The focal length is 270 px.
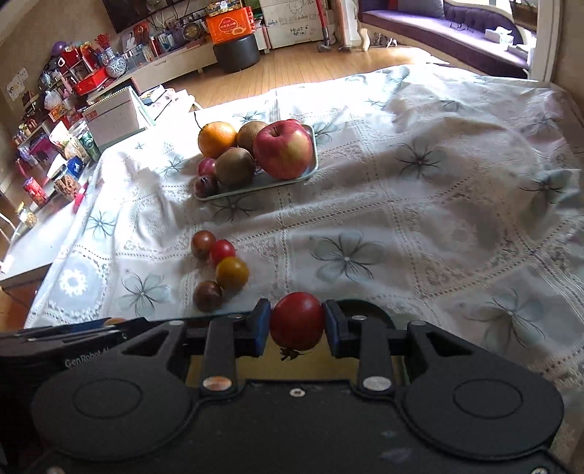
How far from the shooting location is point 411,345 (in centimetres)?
7.9

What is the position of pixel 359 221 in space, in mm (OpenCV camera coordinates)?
(70, -20, 311)

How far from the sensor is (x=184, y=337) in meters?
0.084

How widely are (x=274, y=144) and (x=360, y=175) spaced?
11.9 cm

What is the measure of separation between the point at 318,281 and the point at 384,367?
0.215 m

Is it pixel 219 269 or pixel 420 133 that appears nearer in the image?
pixel 219 269

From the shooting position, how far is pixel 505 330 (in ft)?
0.535

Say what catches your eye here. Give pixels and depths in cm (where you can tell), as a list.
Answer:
- red cherry tomato (296, 321): 12.3 cm
- white lace tablecloth (419, 218)

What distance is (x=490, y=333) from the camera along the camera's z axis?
17.2cm

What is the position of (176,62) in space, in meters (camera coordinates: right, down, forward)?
(-1.231, -1.775, 2.109)

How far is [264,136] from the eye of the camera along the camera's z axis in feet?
1.067

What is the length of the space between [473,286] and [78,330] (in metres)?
0.353

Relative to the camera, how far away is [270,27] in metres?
2.066

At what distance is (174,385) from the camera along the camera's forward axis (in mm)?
52

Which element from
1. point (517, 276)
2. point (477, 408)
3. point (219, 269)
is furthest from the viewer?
point (219, 269)

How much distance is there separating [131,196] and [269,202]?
0.281 meters

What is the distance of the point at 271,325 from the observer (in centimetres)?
12.8

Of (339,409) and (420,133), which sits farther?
(420,133)
